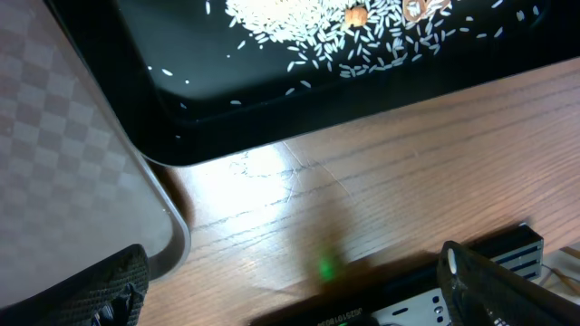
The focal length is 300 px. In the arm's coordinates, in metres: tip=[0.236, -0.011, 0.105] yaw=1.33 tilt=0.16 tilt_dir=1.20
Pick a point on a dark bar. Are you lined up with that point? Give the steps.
Dark bar: pixel (417, 282)
Spot straight below the gripper: (260, 137)
Error right in the picture ≈ 0.146 m
Error up in the picture ≈ -0.156 m
Picture right, in the arm's axes = (cos(yaw), sin(yaw)) = (cos(1.33), sin(1.33)) = (0.238, 0.971)
Picture up, in the arm's axes = (-sin(yaw), cos(yaw)) = (-0.971, 0.238)
Move = error right × picture right + error up × picture up = 0.146 × (0.238, 0.971) + (-0.156) × (-0.971, 0.238) = (0.186, 0.105) m
New position = tip + move = (0.236, -0.011) + (0.186, 0.105) = (0.422, 0.094) m
Distance to move = √(0.186² + 0.105²) = 0.214 m
Lined up (within 0.02 m)? 0.214 ≥ 0.02, so no
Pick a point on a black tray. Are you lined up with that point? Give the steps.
Black tray: pixel (110, 63)
Spot straight below the gripper: (260, 137)
Error right in the picture ≈ -0.075 m
Error up in the picture ≈ 0.054 m
Picture right, in the arm's axes = (cos(yaw), sin(yaw)) = (cos(1.33), sin(1.33)) = (0.238, 0.971)
Picture up, in the arm's axes = (-sin(yaw), cos(yaw)) = (-0.971, 0.238)
Move = error right × picture right + error up × picture up = -0.075 × (0.238, 0.971) + 0.054 × (-0.971, 0.238) = (-0.070, -0.060) m
New position = tip + move = (0.236, -0.011) + (-0.070, -0.060) = (0.166, -0.071) m
Distance to move = √((-0.070)² + (-0.060)²) = 0.092 m
Lined up (within 0.02 m)? 0.092 ≥ 0.02, so no
